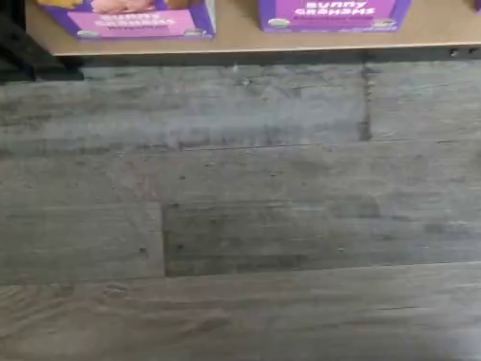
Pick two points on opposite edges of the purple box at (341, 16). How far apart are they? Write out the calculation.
Real size ≈ 13.5 cm
Edge pixels: (260, 16), (405, 16)
Size in pixels = 405 - 260 = 145 px
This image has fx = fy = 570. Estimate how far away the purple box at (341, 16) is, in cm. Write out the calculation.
Distance = focal length · real size / size in pixels = 570 · 13.5 / 145 = 53.1 cm
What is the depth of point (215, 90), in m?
0.652
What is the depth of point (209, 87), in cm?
65.2
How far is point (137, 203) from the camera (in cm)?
64.7
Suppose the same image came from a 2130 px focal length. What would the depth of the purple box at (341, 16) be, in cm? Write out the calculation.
Distance = focal length · real size / size in pixels = 2130 · 13.5 / 145 = 198.3 cm
